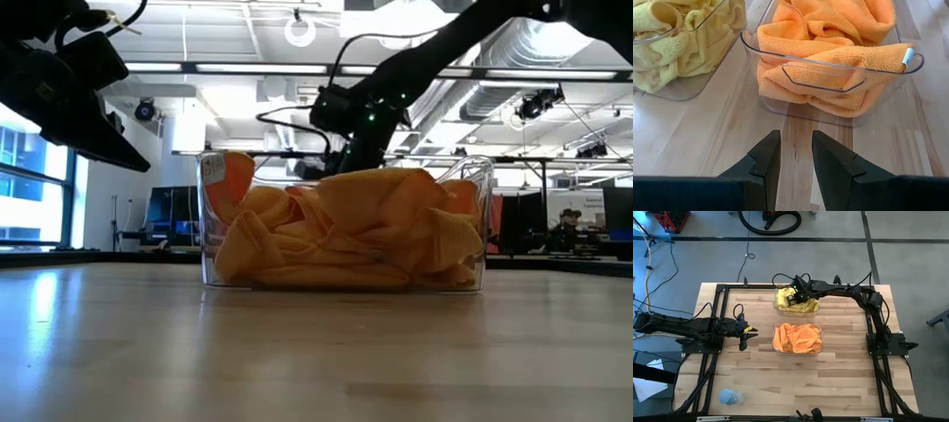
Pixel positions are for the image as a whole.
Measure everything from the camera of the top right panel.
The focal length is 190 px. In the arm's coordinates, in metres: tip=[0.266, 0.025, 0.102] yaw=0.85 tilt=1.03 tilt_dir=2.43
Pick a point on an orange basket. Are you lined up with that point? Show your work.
Orange basket: pixel (832, 77)
Spot straight below the gripper: (792, 193)
Error right in the image ≈ 0.032 m
Error up in the image ≈ 0.064 m
Image right, in the arm's axes = (cos(yaw), sin(yaw)) = (cos(0.85), sin(0.85)) = (0.660, 0.751)
Image up, in the arm's axes = (-sin(yaw), cos(yaw)) = (-0.751, 0.660)
Move = error right × image right + error up × image up = 0.032 × (0.660, 0.751) + 0.064 × (-0.751, 0.660) = (-0.027, 0.066) m
New position = tip + move = (0.266, 0.025) + (-0.027, 0.066) = (0.239, 0.091) m
Length of the move = √((-0.027)² + 0.066²) = 0.071 m
Lined up (within 0.02 m)? 0.071 ≥ 0.02, so no
